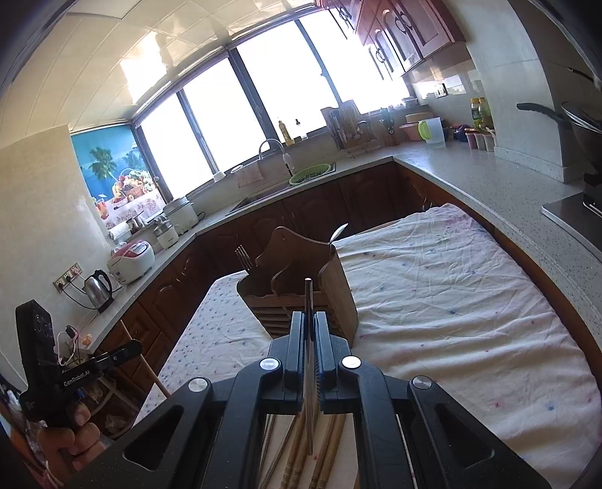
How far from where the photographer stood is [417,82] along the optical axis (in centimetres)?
131.9

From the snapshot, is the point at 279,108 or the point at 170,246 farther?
the point at 279,108

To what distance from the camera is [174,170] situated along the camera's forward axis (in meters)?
2.072

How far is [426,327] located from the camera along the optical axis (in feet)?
0.955

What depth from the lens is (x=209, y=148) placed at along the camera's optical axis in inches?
76.95

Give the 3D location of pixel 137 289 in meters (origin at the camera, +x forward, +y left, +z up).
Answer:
(1.006, 0.913, -0.166)

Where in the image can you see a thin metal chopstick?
(309, 301)

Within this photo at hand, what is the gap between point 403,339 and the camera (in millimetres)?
297

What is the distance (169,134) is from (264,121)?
1073 mm

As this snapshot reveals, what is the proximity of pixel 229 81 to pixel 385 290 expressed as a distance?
2.242 metres

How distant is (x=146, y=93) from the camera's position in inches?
58.59

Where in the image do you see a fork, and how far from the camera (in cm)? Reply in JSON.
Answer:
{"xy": [243, 260], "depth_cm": 36.3}

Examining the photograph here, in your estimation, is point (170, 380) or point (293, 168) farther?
point (293, 168)

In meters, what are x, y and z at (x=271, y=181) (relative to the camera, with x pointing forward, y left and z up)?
(1.847, 0.289, 0.637)

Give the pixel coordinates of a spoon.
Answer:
(338,231)

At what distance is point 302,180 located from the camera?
1460 millimetres

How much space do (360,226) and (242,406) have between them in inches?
55.78

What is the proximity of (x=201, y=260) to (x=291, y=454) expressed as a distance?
1558mm

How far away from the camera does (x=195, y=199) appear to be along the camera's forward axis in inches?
80.55

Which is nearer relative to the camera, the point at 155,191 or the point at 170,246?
the point at 170,246
